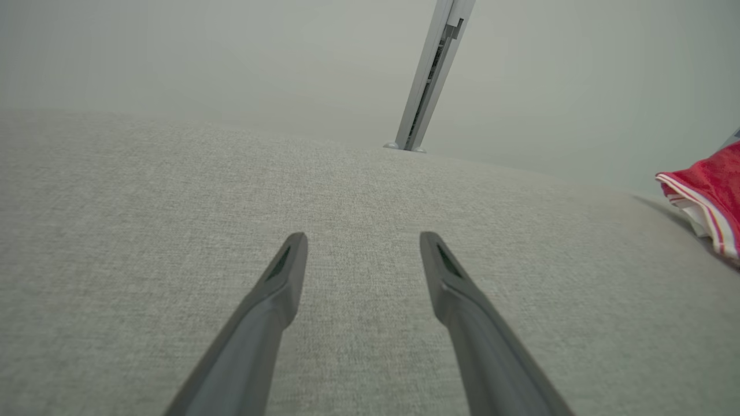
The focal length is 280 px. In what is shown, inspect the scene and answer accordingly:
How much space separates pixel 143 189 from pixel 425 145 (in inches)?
24.15

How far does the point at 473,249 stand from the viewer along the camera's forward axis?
187mm

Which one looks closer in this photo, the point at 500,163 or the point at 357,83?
the point at 357,83

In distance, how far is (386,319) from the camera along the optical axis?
5.19 inches

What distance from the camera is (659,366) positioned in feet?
0.47

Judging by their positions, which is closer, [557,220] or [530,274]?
[530,274]

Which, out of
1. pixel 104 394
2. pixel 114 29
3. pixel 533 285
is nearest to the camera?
pixel 104 394

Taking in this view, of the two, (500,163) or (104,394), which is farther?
(500,163)

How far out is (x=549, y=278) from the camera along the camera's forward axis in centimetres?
18.0

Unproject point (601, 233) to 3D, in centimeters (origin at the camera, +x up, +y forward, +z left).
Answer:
(-1.2, 24.7, -20.7)

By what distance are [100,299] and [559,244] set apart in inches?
10.91

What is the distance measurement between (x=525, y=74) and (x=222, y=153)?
0.65 metres

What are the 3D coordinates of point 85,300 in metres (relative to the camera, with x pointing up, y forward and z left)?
(-0.032, 0.110, 0.115)

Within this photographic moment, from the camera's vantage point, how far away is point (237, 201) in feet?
0.59

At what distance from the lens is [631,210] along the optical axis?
320 mm

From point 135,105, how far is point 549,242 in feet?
2.40

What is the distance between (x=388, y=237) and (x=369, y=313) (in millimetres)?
58

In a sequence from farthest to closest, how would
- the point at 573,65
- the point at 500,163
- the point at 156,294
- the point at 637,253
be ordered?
1. the point at 500,163
2. the point at 573,65
3. the point at 637,253
4. the point at 156,294

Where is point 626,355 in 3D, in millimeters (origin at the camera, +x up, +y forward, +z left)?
(-72, 144, -137)

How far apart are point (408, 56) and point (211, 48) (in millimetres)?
371

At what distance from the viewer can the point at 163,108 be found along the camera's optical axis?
557 millimetres

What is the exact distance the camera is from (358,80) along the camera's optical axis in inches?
22.71

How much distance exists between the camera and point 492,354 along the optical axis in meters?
0.06
